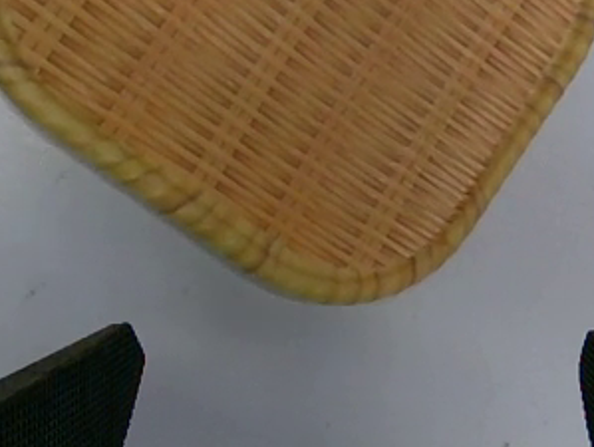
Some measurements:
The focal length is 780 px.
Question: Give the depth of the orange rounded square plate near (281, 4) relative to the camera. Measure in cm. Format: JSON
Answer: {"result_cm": 27.6}

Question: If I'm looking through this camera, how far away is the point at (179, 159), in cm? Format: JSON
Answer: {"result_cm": 26.3}

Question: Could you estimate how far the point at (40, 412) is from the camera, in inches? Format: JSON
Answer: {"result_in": 4.4}

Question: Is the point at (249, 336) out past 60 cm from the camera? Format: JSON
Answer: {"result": false}

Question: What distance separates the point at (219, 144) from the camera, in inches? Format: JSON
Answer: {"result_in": 10.6}

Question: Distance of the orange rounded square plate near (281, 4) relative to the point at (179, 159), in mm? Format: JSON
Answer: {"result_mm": 66}

